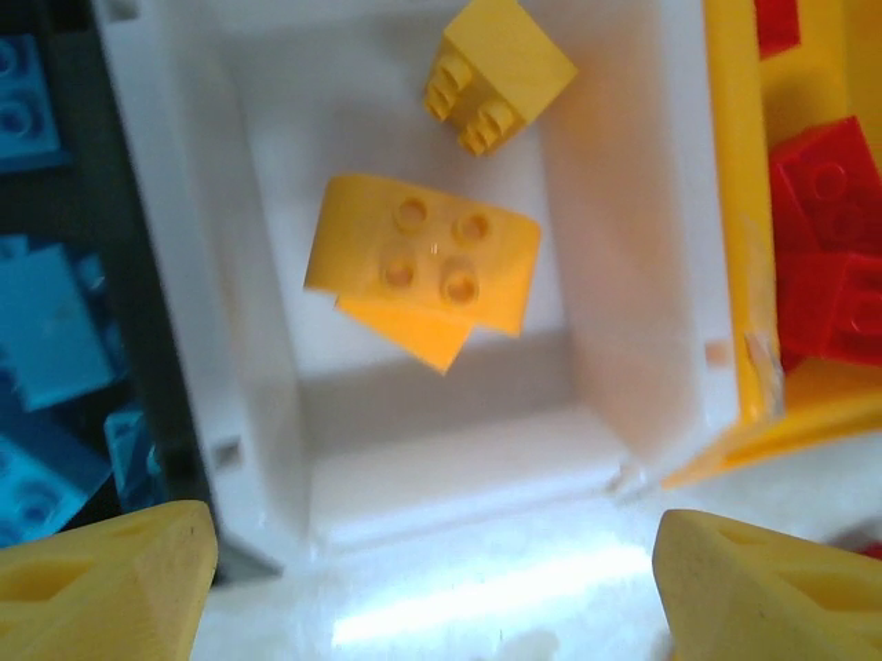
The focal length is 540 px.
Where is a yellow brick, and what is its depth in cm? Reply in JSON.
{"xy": [498, 75], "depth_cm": 13.9}
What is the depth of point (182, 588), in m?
0.084
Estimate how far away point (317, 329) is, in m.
0.187
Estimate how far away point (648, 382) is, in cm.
14.8
